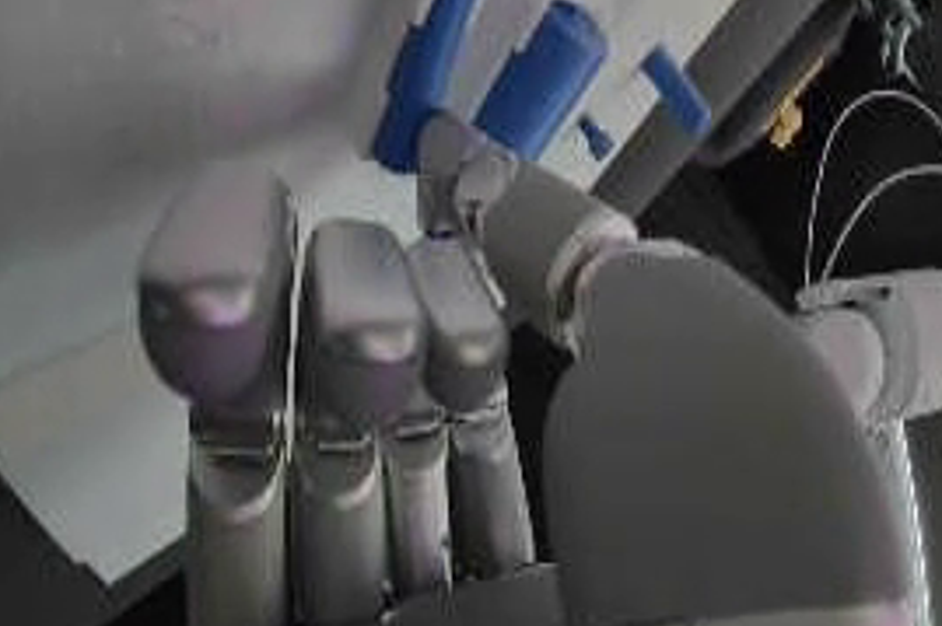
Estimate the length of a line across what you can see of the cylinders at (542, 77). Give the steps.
True span ≈ 2.4 cm
Edge pixels: (512, 55), (579, 104)
Span in the image = √((579 − 512)² + (104 − 55)²) = 83 px
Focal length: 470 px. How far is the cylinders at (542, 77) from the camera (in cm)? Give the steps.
Distance = focal length × true span ÷ span in the image = 470 × 2.4 ÷ 83 = 13.6 cm
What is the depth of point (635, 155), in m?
0.437
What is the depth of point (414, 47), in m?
0.110
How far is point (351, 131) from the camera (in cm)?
13.0
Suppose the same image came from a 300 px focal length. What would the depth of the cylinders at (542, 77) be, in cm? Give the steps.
Distance = focal length × true span ÷ span in the image = 300 × 2.4 ÷ 83 = 8.7 cm
